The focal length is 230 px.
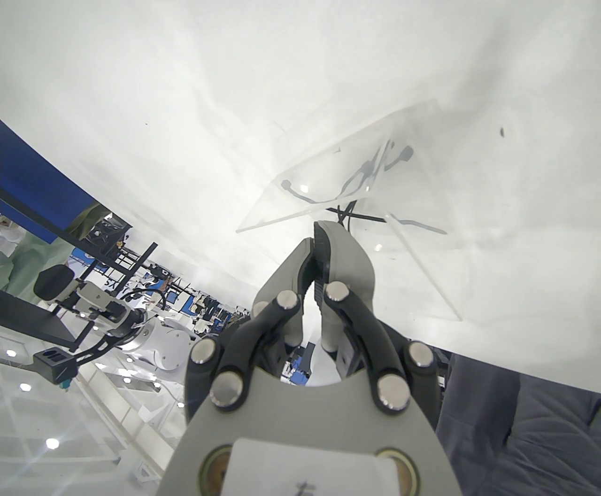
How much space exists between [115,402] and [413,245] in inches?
251.37

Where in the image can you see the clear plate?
(328, 155)

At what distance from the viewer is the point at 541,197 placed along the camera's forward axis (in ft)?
0.267

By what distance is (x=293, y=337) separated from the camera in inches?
3.52

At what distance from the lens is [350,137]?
93mm

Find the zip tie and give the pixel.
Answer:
(364,217)

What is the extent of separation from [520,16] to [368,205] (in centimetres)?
8.5

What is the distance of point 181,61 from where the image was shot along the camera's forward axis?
93 millimetres

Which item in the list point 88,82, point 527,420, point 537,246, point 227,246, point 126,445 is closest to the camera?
point 537,246

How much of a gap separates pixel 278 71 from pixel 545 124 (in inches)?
3.47

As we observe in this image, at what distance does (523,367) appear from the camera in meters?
0.223

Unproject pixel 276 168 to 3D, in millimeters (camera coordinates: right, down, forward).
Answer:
(-17, -41, 127)

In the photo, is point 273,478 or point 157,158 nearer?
point 273,478

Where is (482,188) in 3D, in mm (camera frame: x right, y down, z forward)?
(69, -21, 88)

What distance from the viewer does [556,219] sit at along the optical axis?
0.085 metres

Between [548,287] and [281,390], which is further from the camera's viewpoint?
[548,287]

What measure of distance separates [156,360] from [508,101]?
1.788 feet

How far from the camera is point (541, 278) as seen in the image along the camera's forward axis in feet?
0.376

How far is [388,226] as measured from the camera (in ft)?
0.427
